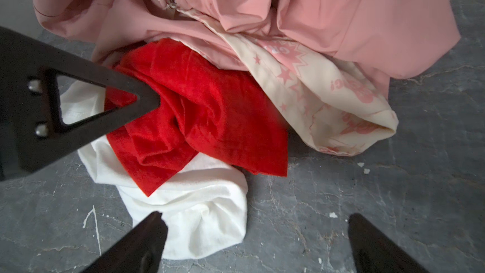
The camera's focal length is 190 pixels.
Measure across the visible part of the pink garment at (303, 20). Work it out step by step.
True size ~ 41.5 cm
Endpoints: (39, 20), (454, 20)
Apparent size = 454 - 39 = 415 px
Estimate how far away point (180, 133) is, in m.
0.152
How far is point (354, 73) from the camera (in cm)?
19.0
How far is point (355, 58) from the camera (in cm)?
16.9
